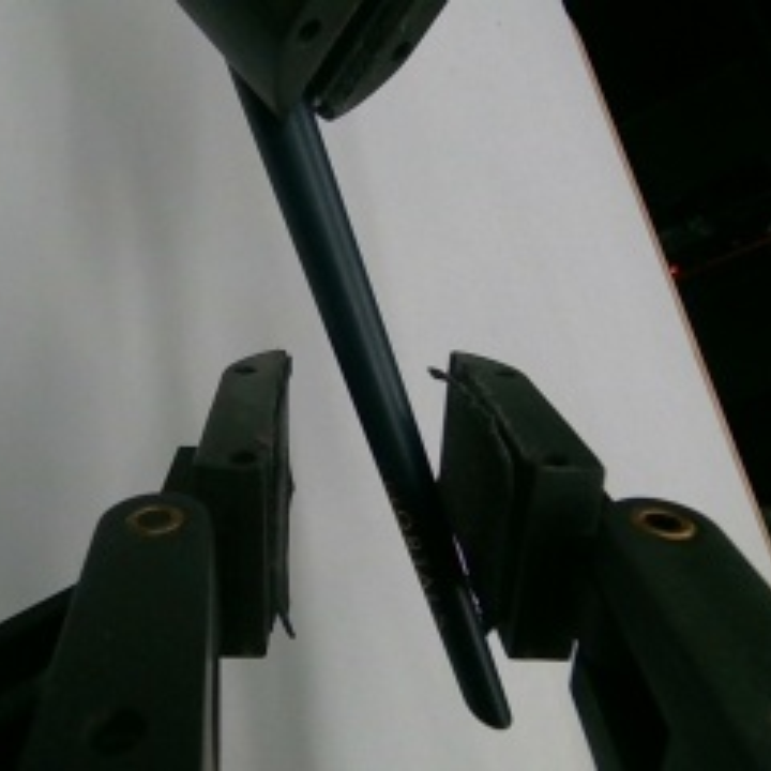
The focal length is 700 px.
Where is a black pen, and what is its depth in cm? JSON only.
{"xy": [287, 136], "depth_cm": 8.1}
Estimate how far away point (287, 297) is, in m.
0.184
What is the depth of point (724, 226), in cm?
182.2
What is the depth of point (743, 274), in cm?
179.5
